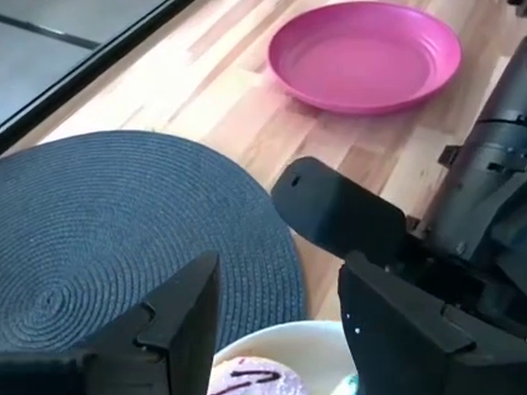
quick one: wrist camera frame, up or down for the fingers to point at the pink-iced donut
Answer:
down
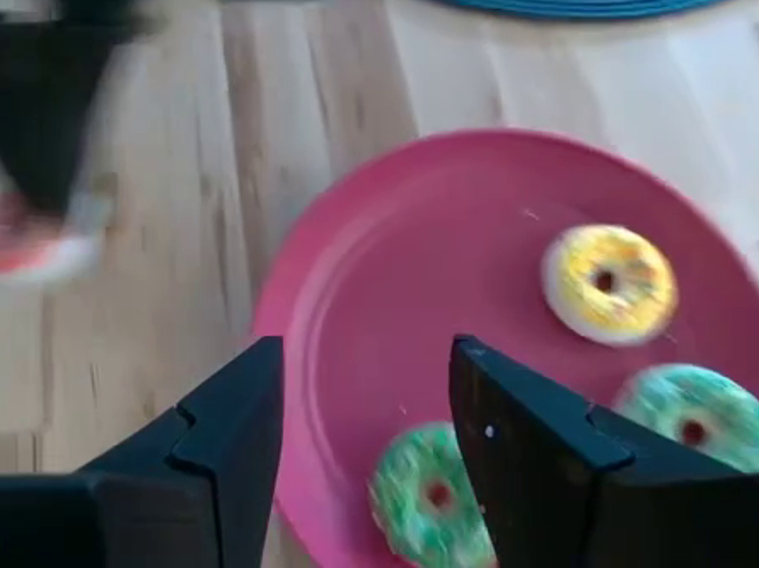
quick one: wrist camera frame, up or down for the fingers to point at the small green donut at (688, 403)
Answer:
down
